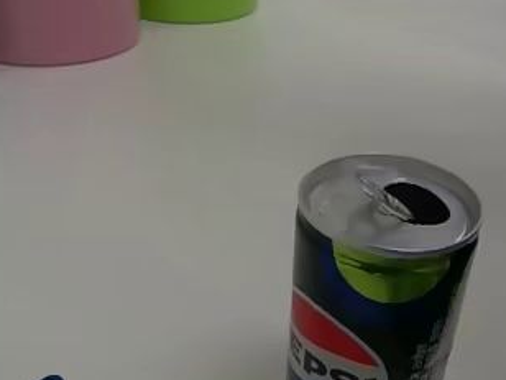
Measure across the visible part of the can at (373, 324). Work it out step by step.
Physical size ≈ 4.9 cm
Edge pixels: (291, 316), (454, 333)
Size in the image = √((454 − 291)² + (333 − 316)²) = 164 px
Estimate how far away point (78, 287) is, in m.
0.297
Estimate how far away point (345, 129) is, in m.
0.455
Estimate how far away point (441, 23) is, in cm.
69.4
